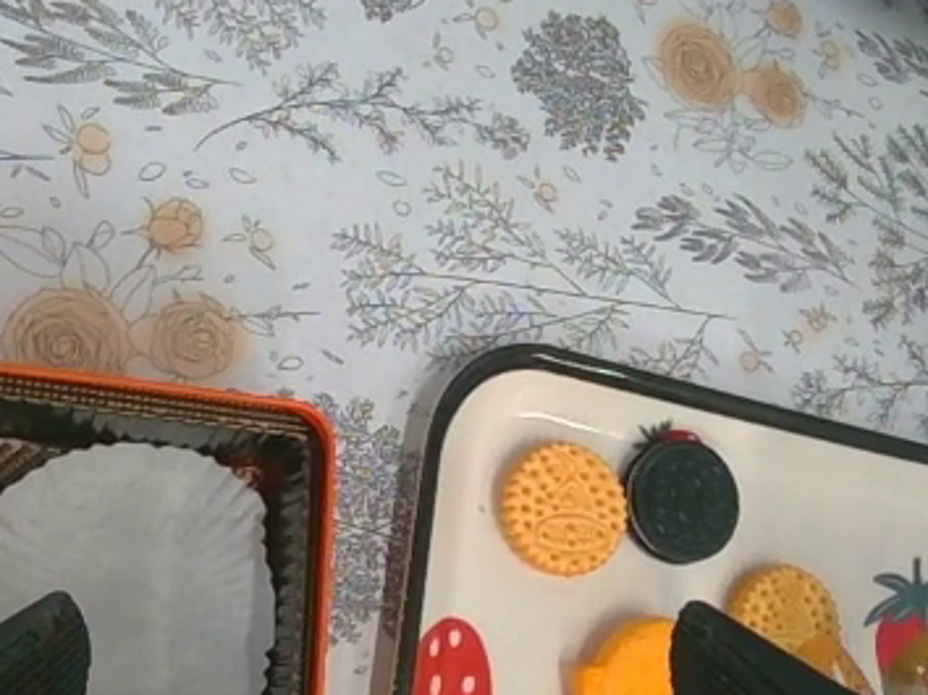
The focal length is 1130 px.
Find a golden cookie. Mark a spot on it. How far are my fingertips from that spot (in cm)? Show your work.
Where the fingertips would meet: pixel (382, 621), depth ≈ 14.9 cm
Golden cookie: pixel (559, 491), depth ≈ 39.8 cm
Forward = object depth − fingertip depth = 39.8 − 14.9 = 24.9 cm
Right of the fingertips ≈ 5.9 cm
Down from the fingertips ≈ -1.4 cm
Distance = √(forward² + right² + down²) = √(24.9² + 5.9² + (-1.4)²) = 25.6 cm
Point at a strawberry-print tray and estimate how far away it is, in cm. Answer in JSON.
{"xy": [869, 507], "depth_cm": 46.1}
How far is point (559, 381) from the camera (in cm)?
41.4
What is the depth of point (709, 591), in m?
0.427
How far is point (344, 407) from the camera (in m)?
0.389
